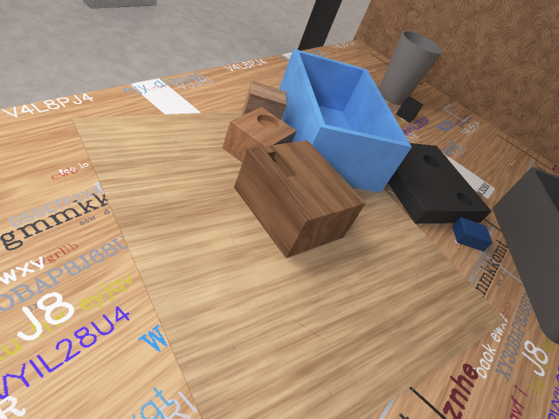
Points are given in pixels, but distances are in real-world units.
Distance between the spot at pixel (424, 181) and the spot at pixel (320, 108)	20.2 cm
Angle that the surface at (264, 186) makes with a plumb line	0°
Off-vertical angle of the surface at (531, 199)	0°
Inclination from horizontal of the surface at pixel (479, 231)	1°
